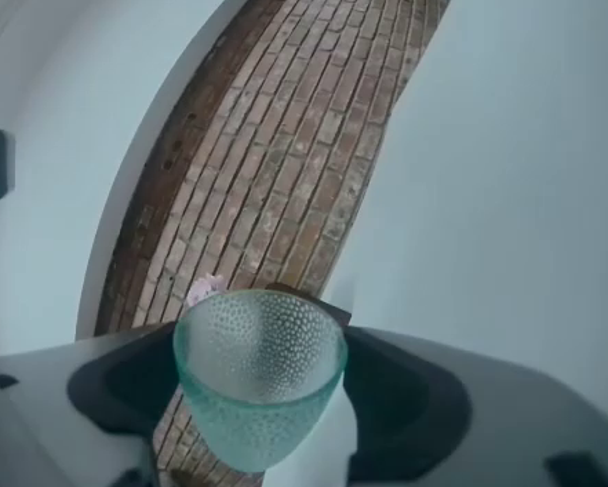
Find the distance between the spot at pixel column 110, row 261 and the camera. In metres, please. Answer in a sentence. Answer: Looking through the camera, the spot at pixel column 110, row 261 is about 0.584 m away.
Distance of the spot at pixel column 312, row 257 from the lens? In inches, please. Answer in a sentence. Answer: The spot at pixel column 312, row 257 appears at a camera distance of 22.2 in.
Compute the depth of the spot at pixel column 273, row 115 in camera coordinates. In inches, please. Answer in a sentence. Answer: In camera coordinates, the spot at pixel column 273, row 115 has a depth of 22.2 in.
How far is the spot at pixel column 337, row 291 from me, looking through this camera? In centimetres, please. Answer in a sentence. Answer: The camera is separated from the spot at pixel column 337, row 291 by 43.5 cm.
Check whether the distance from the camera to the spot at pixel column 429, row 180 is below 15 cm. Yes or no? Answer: no
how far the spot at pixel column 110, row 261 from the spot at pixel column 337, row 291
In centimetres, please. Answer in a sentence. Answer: The straight-line distance between the spot at pixel column 110, row 261 and the spot at pixel column 337, row 291 is 80.2 cm.
